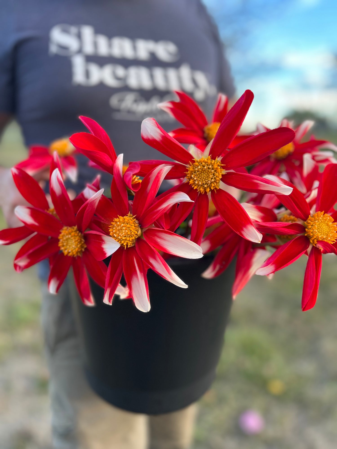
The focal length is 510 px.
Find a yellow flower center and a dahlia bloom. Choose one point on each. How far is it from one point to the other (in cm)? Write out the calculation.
Yellow flower center: at (205, 174), depth ≈ 39.7 cm
Dahlia bloom: at (141, 234), depth ≈ 40.9 cm
Offset in the image plane ≈ 6.8 cm
Depth offset = 40.9 - 39.7 = 1.2 cm
Straight-line distance = sqrt(offset in the image plane^2 + depth offset^2) = sqrt(6.8^2 + 1.2^2) = 6.9 cm
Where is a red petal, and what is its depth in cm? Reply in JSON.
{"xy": [257, 147], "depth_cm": 38.4}
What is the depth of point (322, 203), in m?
0.41
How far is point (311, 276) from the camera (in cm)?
39.9
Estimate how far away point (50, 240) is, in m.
0.46
